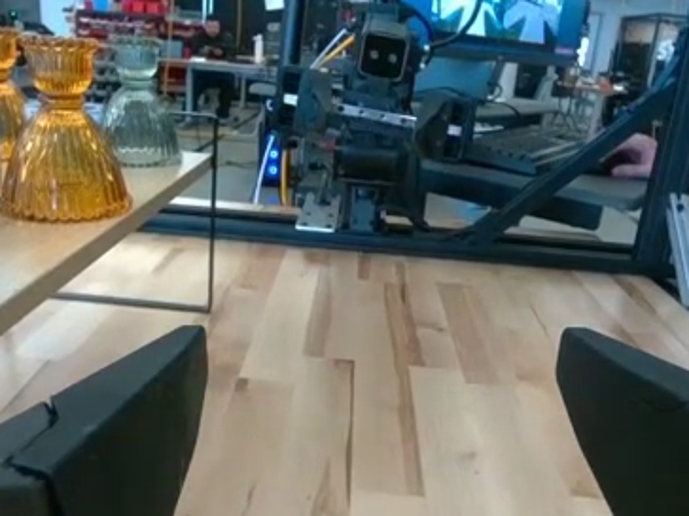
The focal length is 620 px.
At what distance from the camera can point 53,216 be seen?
0.360m

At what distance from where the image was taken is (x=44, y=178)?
1.168 ft

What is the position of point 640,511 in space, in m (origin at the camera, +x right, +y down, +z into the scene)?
(0.041, 0.035, 0.085)

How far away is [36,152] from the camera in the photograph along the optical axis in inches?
14.20

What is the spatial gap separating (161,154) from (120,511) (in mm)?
471

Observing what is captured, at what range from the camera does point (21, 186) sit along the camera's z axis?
1.172 ft

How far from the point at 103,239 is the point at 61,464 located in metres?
0.316

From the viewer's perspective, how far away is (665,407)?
79mm

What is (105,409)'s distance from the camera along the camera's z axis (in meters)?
0.073

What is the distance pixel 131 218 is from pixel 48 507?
35.6cm

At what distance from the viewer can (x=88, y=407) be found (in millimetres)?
73

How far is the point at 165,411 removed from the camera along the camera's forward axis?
86mm

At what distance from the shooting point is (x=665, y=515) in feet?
0.264

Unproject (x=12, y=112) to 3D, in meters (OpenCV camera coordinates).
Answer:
(-0.248, -0.109, 0.446)

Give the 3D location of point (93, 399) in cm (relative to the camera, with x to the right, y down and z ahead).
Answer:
(-3.1, 1.7, 7.5)

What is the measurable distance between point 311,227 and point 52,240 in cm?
41.3
